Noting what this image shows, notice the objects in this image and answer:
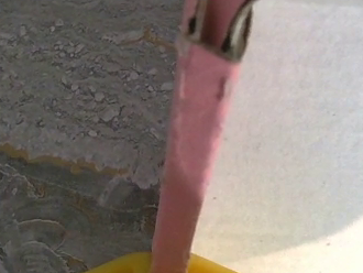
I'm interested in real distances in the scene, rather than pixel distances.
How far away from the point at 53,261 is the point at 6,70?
0.070 meters

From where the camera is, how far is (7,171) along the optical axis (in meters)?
0.147

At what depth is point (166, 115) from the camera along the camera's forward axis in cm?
15.4

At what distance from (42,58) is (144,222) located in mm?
69

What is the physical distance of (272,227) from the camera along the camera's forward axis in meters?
0.091

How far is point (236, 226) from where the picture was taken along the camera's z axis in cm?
9.0

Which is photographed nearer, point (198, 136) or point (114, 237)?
point (198, 136)

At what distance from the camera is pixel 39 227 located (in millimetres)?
146

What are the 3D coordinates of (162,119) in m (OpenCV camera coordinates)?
(-0.007, -0.006, 0.154)

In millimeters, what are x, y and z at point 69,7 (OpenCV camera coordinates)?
(-42, -48, 157)

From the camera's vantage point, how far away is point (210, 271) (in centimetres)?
8.1

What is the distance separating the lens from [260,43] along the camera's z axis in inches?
2.53

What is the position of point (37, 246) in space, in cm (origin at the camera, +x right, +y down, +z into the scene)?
(-4.9, 3.7, 14.5)

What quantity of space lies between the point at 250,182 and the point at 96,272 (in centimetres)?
3.3

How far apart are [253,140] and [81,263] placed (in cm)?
9.3

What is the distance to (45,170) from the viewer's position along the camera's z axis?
14.8cm

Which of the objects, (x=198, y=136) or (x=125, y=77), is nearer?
(x=198, y=136)

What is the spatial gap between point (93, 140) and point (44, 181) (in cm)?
2.2

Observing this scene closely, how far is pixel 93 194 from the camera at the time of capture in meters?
0.148

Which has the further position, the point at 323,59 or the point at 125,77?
the point at 125,77

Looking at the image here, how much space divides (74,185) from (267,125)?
0.303ft
